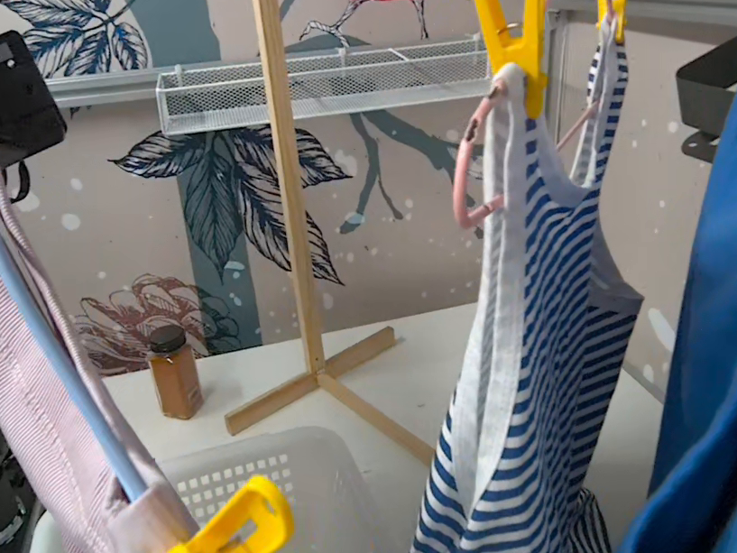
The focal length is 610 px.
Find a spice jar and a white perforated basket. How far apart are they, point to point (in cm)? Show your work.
Spice jar: pixel (168, 344), depth ~ 73.7 cm
White perforated basket: pixel (342, 80), depth ~ 79.9 cm
Offset in the image plane ~ 38.2 cm
Depth offset = 79.9 - 73.7 = 6.2 cm
Distance = sqrt(offset in the image plane**2 + depth offset**2) = sqrt(38.2**2 + 6.2**2) = 38.7 cm
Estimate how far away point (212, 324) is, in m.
0.95
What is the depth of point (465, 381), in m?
0.30
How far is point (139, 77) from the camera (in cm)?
74.8
